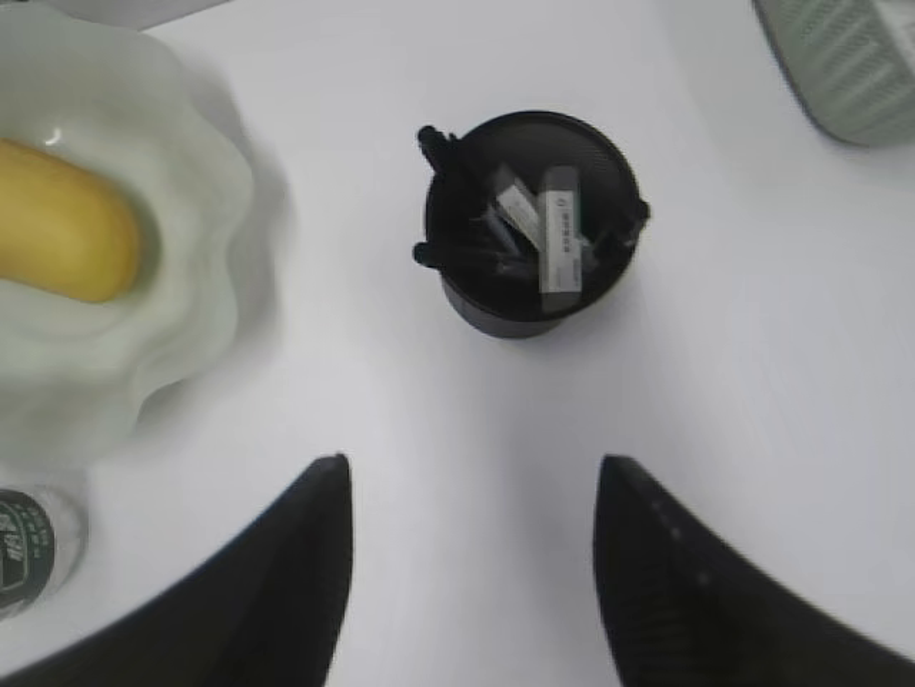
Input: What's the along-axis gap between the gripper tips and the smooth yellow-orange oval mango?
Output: The smooth yellow-orange oval mango: 0.215 m.
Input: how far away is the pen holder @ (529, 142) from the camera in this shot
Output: Its depth is about 0.275 m.
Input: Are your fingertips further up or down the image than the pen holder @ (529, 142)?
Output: In the image, the fingertips appear further down.
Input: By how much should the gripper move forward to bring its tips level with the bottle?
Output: Still 0.167 m.
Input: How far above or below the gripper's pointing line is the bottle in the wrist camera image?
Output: 0.135 m down in the wrist view.
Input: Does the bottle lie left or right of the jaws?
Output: Left!
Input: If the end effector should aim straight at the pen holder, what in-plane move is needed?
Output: I'd say 0.024 m right and 0.038 m up.
